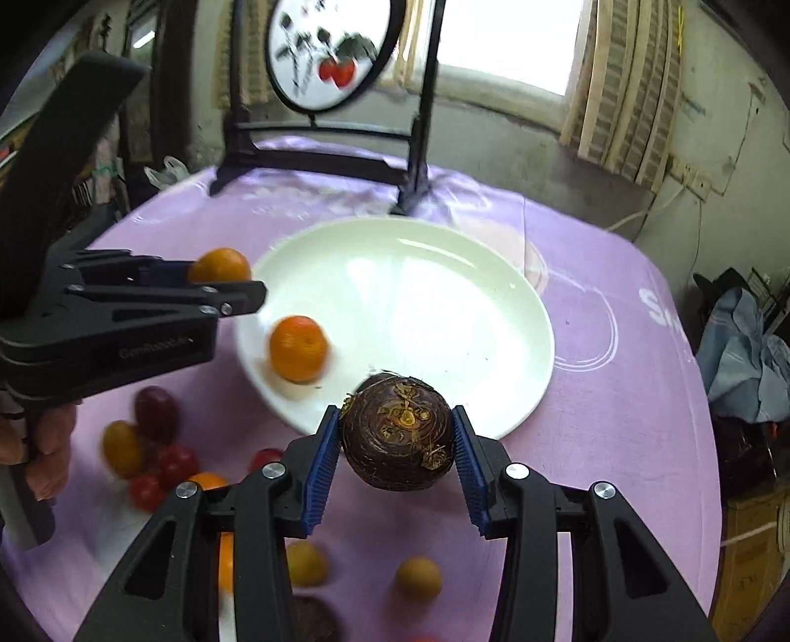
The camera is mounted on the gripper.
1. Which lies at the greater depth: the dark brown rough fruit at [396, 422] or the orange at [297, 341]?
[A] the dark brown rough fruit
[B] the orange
[B]
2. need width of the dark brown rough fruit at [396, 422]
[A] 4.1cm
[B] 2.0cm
[A]
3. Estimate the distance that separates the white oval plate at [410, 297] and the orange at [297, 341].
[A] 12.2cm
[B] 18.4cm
[A]
